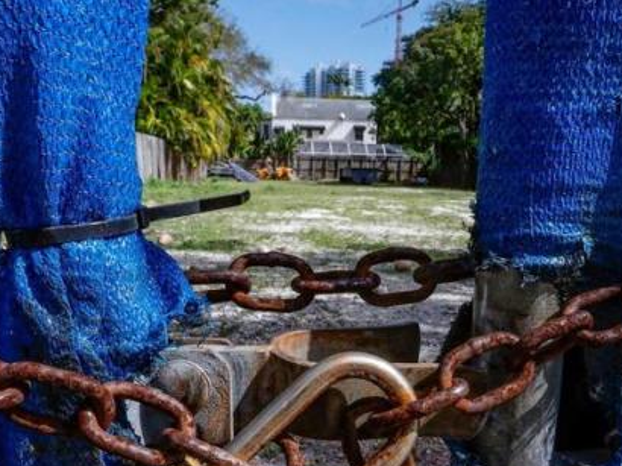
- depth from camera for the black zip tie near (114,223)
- 312 millimeters or so.
